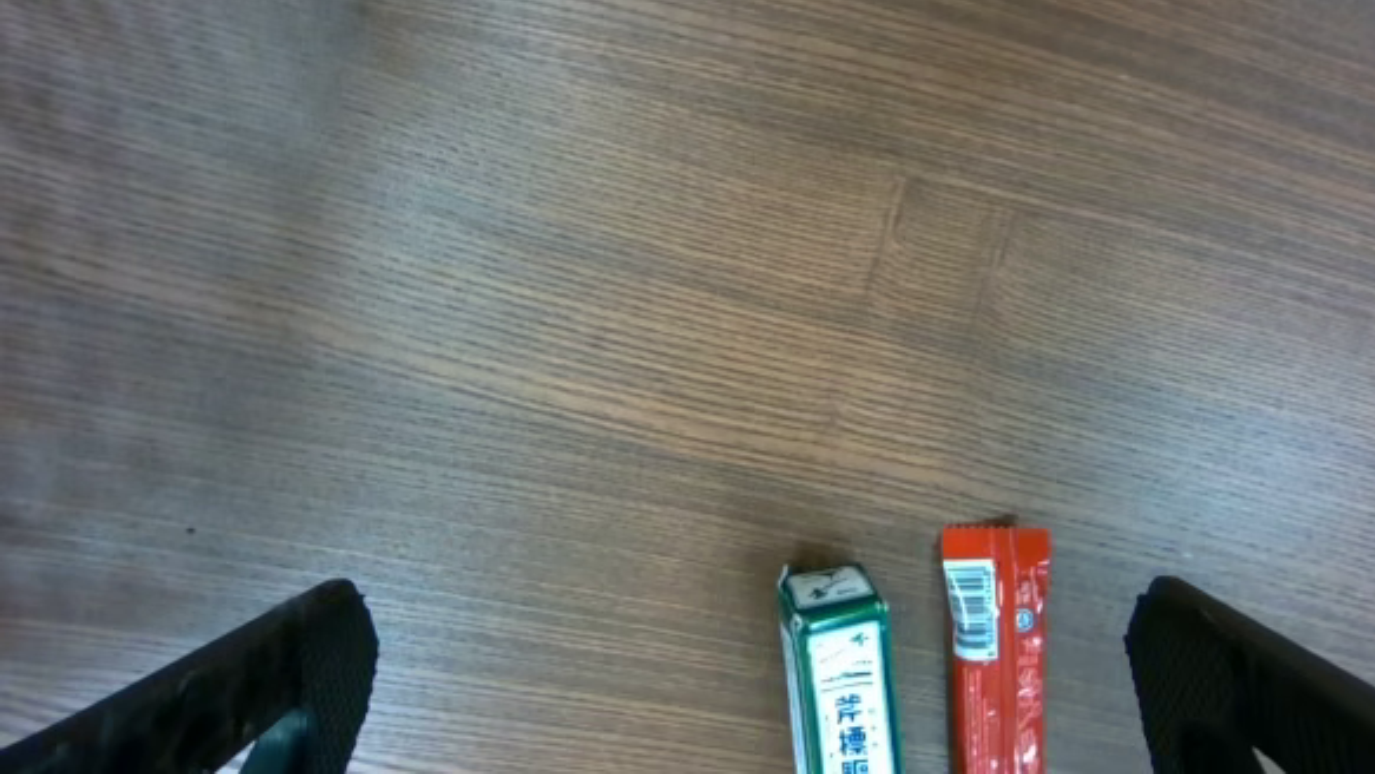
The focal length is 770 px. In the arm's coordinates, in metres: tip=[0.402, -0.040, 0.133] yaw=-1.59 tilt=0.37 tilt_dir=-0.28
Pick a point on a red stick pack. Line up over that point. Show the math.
Red stick pack: at (994, 553)
Going straight down, the gripper lands at: (707, 414)
Error right in the image ~ 0.093 m
Error up in the image ~ -0.045 m
Image right, in the arm's axes = (cos(yaw), sin(yaw)) = (cos(-1.59), sin(-1.59)) = (-0.019, -1.000)
Image up, in the arm's axes = (-sin(yaw), cos(yaw)) = (1.000, -0.019)
Move = error right * image right + error up * image up = 0.093 * (-0.019, -1.000) + (-0.045) * (1.000, -0.019) = (-0.047, -0.092) m
Goal = tip + move = (0.402, -0.040) + (-0.047, -0.092) = (0.355, -0.132) m
Distance to move = sqrt((-0.047)**2 + (-0.092)**2) = 0.103 m
Lined up to begin with (within 0.02 m)? 0.103 >= 0.02, so no
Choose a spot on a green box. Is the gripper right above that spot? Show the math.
Green box: at (836, 617)
Going straight down, the gripper lands at: (707, 414)
Error right in the image ~ 0.036 m
Error up in the image ~ -0.054 m
Image right, in the arm's axes = (cos(yaw), sin(yaw)) = (cos(-1.59), sin(-1.59)) = (-0.019, -1.000)
Image up, in the arm's axes = (-sin(yaw), cos(yaw)) = (1.000, -0.019)
Move = error right * image right + error up * image up = 0.036 * (-0.019, -1.000) + (-0.054) * (1.000, -0.019) = (-0.055, -0.035) m
Goal = tip + move = (0.402, -0.040) + (-0.055, -0.035) = (0.347, -0.075) m
Distance to move = sqrt((-0.055)**2 + (-0.035)**2) = 0.065 m
Lined up (within 0.02 m)? 0.065 >= 0.02, so no
